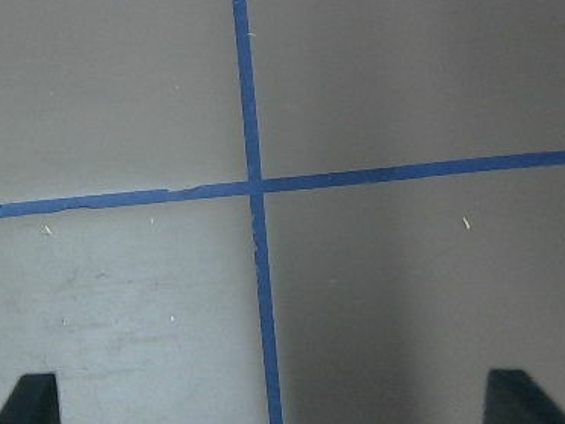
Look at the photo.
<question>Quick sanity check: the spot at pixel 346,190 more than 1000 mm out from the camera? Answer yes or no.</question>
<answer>no</answer>
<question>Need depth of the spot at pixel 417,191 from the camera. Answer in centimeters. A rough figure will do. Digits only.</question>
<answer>52</answer>
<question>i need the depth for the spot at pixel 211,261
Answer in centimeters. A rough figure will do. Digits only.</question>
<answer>51</answer>
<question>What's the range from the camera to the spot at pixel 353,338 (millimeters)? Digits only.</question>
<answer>524</answer>
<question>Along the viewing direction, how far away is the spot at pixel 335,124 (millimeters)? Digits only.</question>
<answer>514</answer>
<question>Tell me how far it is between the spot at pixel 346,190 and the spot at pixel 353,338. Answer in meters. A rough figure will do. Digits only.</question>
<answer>0.11</answer>
